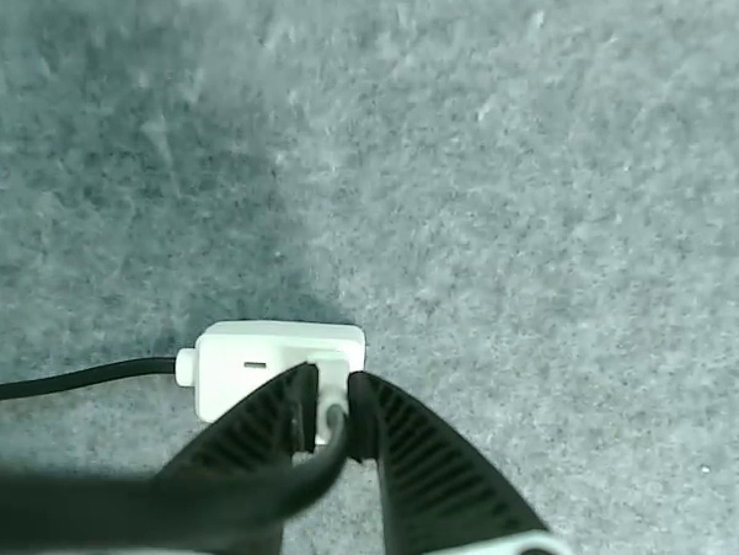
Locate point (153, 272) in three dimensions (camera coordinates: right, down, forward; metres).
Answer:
(-0.068, -0.002, 0.176)

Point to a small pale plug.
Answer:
[327, 420]

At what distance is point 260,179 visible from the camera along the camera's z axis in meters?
0.17

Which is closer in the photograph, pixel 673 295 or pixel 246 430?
pixel 246 430

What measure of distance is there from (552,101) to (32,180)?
160 millimetres

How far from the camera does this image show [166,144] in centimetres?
17.0

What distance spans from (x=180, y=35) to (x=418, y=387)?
129 mm

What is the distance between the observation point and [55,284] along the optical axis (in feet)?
0.58

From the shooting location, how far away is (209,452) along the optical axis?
9.7 centimetres

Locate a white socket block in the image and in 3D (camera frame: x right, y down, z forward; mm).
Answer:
[272, 357], at (-26, 22, 149)

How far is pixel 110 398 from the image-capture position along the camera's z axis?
0.18m

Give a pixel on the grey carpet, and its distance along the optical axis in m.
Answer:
[524, 172], 0.168 m

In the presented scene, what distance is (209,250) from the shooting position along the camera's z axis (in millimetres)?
174

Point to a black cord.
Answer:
(81, 380)

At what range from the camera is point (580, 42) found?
0.16 meters

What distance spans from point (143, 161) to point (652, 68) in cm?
15.4

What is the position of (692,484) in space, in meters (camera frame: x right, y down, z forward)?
(0.107, 0.068, 0.181)

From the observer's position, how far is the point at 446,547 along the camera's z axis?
8.0 centimetres

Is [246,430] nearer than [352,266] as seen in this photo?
Yes

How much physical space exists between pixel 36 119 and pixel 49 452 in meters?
0.11

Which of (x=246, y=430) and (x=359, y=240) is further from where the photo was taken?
(x=359, y=240)
